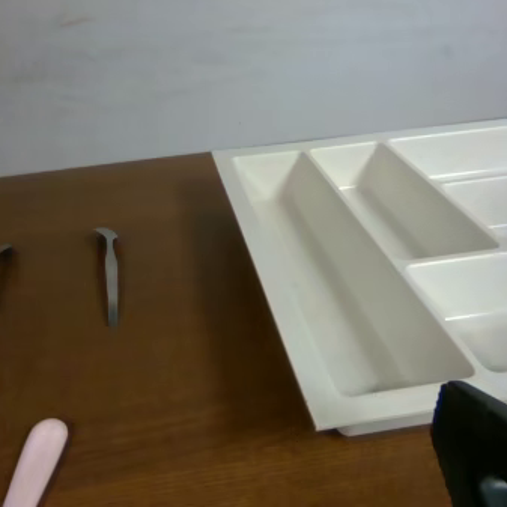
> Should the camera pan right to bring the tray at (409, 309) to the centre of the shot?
Yes.
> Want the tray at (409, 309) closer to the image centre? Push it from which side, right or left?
Right.
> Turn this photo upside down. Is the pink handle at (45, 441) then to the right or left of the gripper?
Right.
